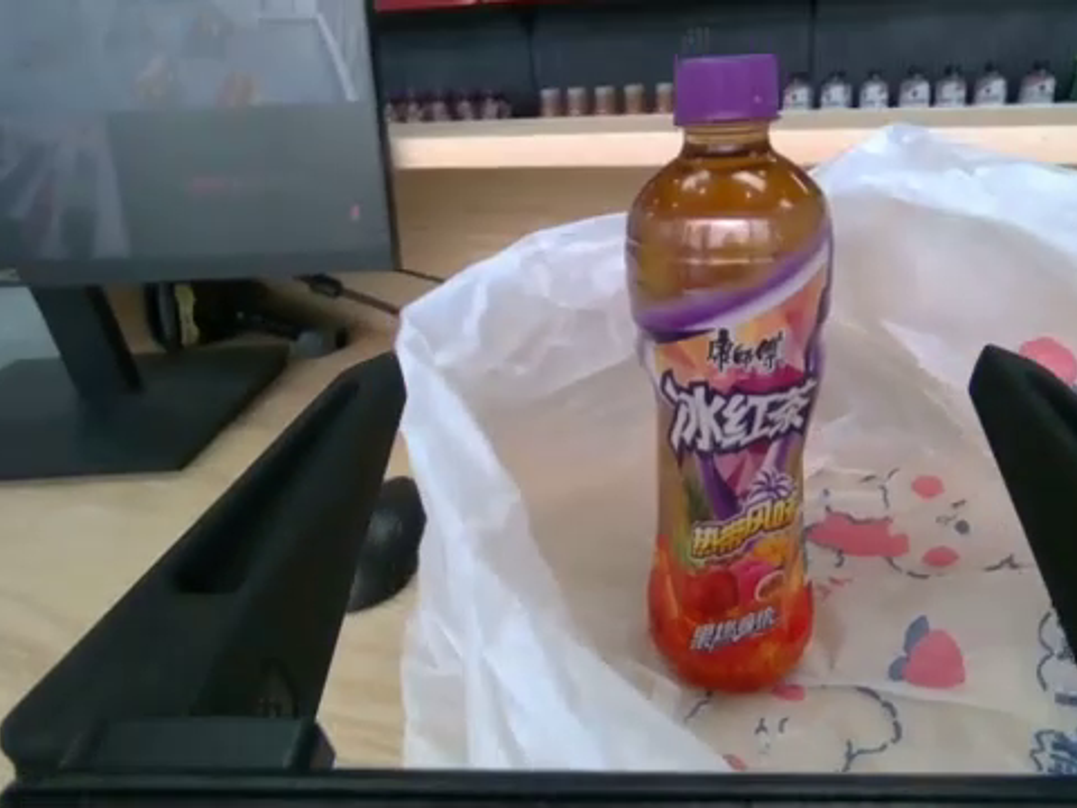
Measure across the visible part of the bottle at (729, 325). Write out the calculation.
True size: about 21.0 cm
Endpoints: (729, 57), (729, 690)
Apparent size = 690 - 57 = 633 px
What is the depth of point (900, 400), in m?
0.35
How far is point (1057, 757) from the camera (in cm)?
24.5
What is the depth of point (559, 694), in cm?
19.0
